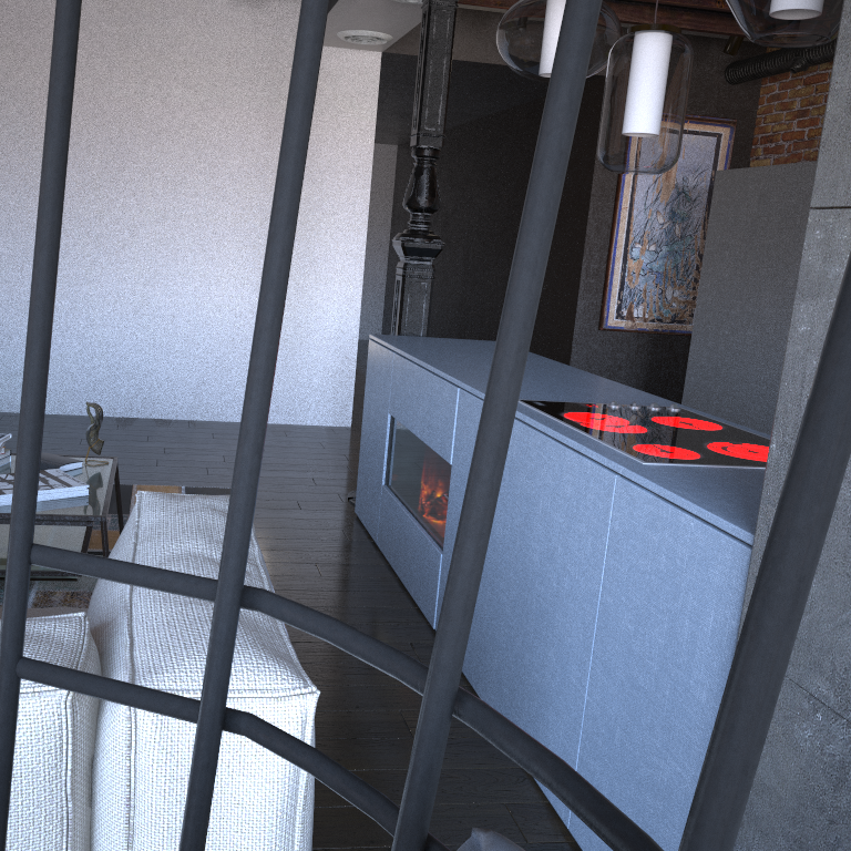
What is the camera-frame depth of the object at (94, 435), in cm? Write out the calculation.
Edge pixels: (87, 402), (88, 461)
Real span parallel to the image plane ≈ 20.6 cm
Span in the image = √((88 - 87)² + (461 - 402)²) = 59 px
Focal length ≈ 980 px
Distance from the camera = focal length · real span / span in the image = 980 · 20.6 / 59 = 342.2 cm
